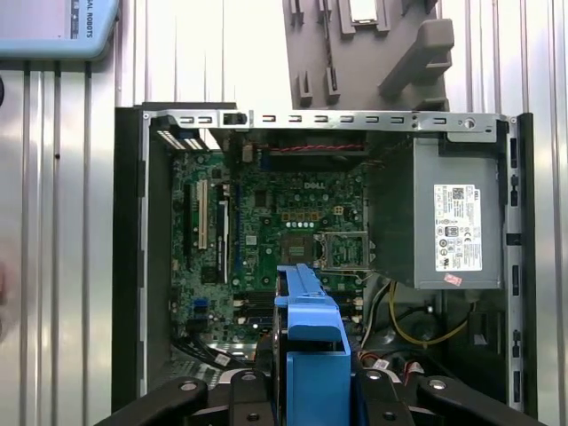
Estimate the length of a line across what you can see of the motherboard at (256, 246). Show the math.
Physical span ~ 24.8 cm
Endpoints: (172, 246), (371, 246)
Apparent span = 371 - 172 = 199 px
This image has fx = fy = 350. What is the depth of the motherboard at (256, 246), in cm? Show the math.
Distance from the camera = focal length * physical span / apparent span = 350 * 24.8 / 199 = 43.6 cm
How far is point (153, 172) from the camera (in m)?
0.32
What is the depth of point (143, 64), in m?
0.47
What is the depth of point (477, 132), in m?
0.30
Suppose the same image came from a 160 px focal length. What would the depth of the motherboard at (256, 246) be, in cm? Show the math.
Distance from the camera = focal length * physical span / apparent span = 160 * 24.8 / 199 = 19.9 cm
